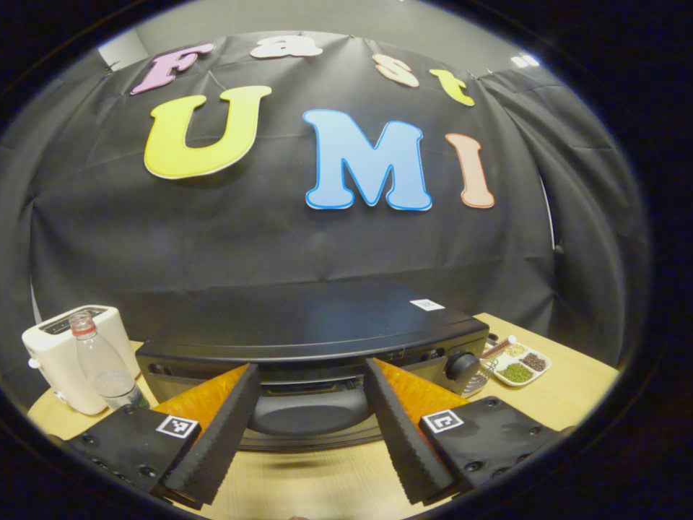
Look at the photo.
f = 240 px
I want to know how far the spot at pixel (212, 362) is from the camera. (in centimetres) Around 13.7cm.
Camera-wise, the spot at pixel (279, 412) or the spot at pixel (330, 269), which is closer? The spot at pixel (279, 412).
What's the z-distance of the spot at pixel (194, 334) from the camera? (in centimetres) Around 17.3cm.
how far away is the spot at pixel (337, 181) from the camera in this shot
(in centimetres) Around 52.4cm.
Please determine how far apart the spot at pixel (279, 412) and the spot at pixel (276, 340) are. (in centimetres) Around 8.1cm.
